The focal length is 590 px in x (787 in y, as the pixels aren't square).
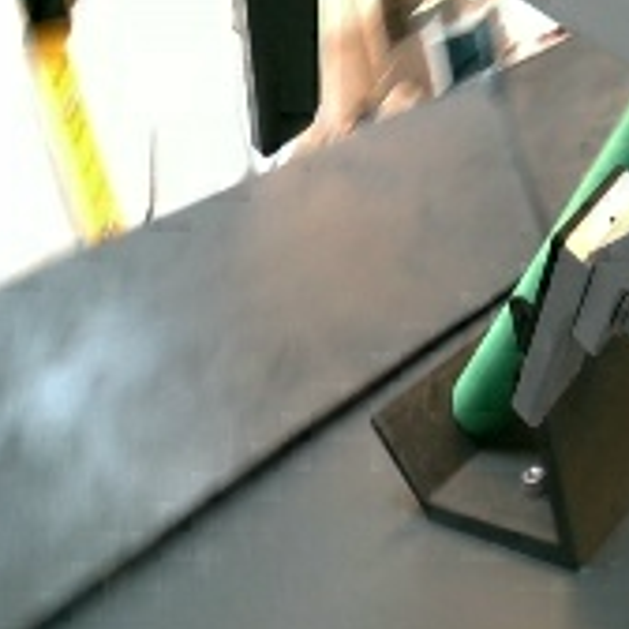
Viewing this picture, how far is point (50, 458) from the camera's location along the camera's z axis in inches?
14.41

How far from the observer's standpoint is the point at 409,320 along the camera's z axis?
463 mm

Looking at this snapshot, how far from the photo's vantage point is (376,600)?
0.225 meters

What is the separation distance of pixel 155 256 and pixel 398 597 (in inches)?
12.31

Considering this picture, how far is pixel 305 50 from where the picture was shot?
0.158 m

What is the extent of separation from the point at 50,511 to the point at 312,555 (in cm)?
16.9

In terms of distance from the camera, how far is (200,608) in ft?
0.911

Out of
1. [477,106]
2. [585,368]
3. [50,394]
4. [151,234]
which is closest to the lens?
[585,368]

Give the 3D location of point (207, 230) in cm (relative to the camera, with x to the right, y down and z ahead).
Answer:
(-8.6, -5.1, 49.0)

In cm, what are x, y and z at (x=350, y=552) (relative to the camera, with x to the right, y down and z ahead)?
(1.6, 8.1, 26.3)

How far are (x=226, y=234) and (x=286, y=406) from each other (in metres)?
0.140

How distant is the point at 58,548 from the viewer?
1.103 ft

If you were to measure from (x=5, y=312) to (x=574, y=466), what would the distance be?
383mm

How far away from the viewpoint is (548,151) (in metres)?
0.579

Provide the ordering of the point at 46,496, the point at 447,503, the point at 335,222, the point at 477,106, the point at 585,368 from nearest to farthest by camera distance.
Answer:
1. the point at 585,368
2. the point at 447,503
3. the point at 46,496
4. the point at 335,222
5. the point at 477,106

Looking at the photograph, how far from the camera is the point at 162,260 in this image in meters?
0.467

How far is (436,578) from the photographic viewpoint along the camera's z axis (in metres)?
0.221

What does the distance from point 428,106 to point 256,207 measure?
0.787 ft

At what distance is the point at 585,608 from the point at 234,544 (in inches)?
7.64

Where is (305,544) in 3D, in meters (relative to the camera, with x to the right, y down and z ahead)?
(-0.004, 0.085, 0.286)

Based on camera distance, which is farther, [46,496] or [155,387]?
[155,387]

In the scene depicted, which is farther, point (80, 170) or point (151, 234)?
point (80, 170)

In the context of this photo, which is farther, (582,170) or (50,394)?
(582,170)
